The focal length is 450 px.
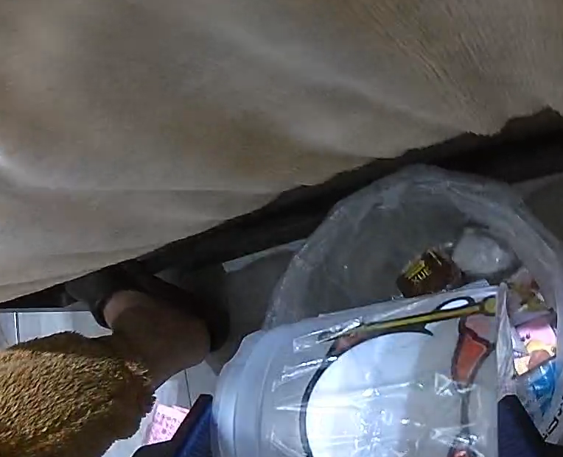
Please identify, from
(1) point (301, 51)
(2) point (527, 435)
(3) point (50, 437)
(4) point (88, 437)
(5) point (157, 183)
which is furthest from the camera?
(4) point (88, 437)

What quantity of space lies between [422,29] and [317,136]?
5.9cm

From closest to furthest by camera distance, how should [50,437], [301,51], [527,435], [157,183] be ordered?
[527,435], [301,51], [157,183], [50,437]

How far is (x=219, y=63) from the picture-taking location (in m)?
0.10

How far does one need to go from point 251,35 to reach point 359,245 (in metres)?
0.31

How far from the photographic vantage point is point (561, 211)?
0.38 meters

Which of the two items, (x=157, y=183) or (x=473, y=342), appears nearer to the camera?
(x=473, y=342)

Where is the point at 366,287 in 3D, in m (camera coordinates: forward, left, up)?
(0.434, -0.083, -0.057)

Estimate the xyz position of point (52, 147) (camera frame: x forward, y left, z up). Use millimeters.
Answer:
(116, 65, 24)

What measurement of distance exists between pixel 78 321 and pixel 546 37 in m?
0.82

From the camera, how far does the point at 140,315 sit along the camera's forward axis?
51.5 centimetres

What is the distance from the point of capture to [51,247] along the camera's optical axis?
0.20m

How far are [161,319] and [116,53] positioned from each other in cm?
47.6

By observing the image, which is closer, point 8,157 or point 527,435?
point 527,435

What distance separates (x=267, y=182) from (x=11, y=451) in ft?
0.95

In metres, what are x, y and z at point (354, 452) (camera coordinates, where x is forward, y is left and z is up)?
(0.073, -0.012, -0.040)

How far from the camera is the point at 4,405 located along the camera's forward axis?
0.950 feet

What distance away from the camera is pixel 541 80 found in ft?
0.35

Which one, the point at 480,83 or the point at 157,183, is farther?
the point at 157,183

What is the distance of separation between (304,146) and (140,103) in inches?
2.40

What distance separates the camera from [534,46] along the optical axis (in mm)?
91

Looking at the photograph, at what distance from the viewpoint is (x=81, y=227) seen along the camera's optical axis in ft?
0.59

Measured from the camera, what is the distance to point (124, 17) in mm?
78
